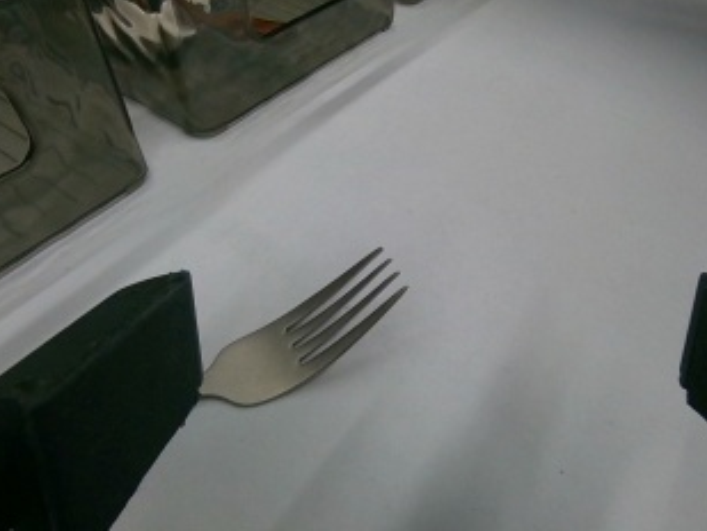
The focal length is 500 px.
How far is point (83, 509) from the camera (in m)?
0.06
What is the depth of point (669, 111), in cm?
26.5
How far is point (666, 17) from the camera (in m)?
0.34
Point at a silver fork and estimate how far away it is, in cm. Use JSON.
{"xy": [273, 360], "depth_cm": 14.8}
